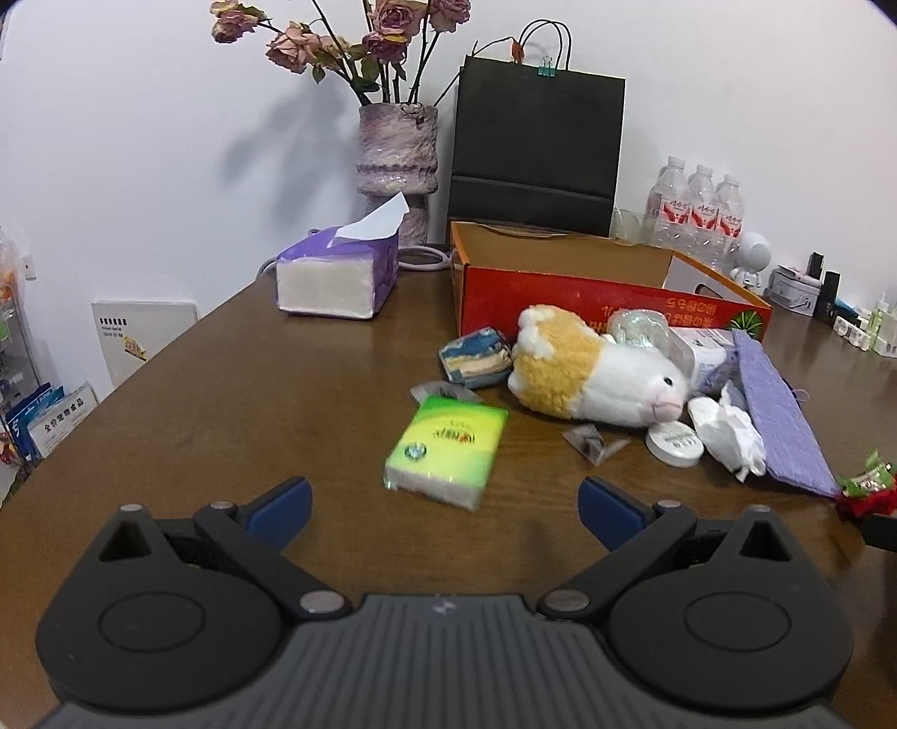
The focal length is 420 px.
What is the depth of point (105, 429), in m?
0.223
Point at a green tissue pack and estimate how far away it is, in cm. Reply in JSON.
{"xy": [443, 456], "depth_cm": 20.1}
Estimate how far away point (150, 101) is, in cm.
60.9
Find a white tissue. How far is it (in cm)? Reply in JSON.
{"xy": [727, 431], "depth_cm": 21.3}
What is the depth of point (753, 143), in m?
0.560
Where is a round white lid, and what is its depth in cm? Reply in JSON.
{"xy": [674, 444], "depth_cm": 23.3}
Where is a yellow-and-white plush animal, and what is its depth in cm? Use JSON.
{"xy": [571, 373], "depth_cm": 24.1}
